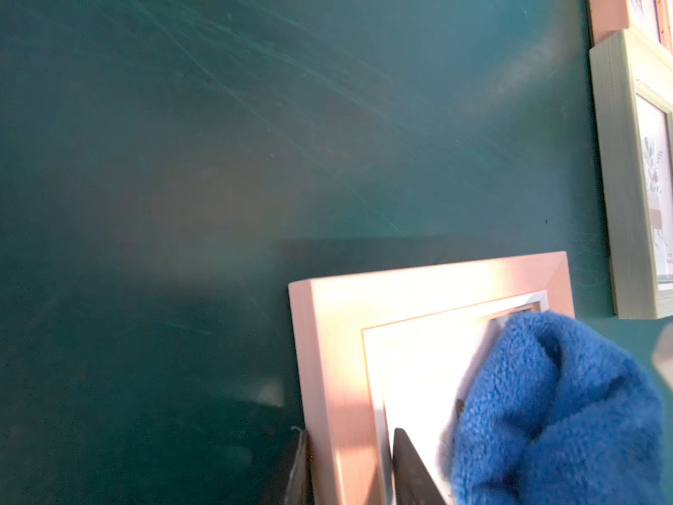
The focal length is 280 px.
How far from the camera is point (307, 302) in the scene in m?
0.084

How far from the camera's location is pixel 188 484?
83 mm

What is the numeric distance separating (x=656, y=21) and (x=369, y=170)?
0.337 meters

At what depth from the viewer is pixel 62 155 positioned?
0.079 metres

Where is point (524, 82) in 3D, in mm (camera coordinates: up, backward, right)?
(100, -175, 119)

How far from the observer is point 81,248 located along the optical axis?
7.8cm

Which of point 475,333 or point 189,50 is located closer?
point 189,50

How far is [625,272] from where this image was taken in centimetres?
19.3

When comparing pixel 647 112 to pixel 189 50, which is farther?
pixel 647 112

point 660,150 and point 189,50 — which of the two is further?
point 660,150

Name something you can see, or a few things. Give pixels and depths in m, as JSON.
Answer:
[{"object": "blue plush cloth", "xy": [562, 406], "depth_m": 0.102}]

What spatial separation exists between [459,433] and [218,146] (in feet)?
0.430

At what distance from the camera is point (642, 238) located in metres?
0.186

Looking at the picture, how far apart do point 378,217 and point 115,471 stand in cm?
11.1

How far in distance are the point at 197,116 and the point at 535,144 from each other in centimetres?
18.9

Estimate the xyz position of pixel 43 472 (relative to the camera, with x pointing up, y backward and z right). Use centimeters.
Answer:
(-5.0, -7.0, -7.1)

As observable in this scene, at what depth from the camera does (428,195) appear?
13.2 cm

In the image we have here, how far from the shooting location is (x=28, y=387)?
0.233 ft
